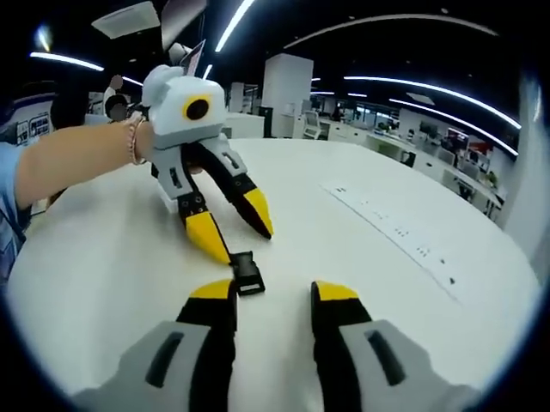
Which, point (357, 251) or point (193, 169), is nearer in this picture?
point (357, 251)

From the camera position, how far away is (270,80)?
3.614 m

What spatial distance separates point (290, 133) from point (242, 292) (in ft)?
12.935

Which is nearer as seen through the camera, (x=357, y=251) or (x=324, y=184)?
(x=357, y=251)

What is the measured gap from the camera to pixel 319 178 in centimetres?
33.7

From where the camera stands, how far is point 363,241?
0.186 metres

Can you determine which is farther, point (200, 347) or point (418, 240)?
point (418, 240)

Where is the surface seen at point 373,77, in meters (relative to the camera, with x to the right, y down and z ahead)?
(2.332, -2.990, 3.015)

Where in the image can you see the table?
(104,257)

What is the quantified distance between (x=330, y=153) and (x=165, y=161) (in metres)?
0.517

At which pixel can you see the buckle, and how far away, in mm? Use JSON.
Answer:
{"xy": [247, 273], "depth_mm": 130}

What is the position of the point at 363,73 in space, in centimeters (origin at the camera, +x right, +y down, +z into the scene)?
(210.5, -308.1, 304.1)

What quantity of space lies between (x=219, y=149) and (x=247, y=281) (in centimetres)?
13.2

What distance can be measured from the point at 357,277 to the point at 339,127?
258.1 cm

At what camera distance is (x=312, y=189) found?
0.959 ft

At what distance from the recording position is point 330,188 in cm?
30.4

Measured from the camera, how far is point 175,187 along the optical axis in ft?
0.473

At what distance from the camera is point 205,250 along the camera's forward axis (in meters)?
0.144

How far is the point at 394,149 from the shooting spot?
2105 mm
